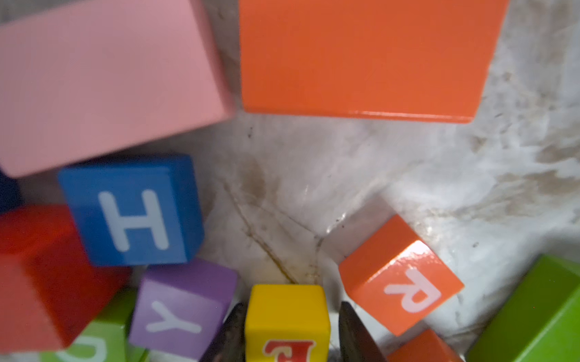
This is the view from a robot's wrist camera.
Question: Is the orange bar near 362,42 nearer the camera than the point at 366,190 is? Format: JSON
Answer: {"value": true}

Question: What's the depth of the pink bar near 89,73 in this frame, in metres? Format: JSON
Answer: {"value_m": 0.053}

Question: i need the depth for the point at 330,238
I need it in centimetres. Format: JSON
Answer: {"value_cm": 8.7}

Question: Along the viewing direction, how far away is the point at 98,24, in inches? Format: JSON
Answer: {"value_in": 2.0}

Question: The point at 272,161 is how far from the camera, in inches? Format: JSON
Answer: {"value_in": 3.0}

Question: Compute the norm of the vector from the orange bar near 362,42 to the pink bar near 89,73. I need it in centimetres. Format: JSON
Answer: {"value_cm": 6.2}

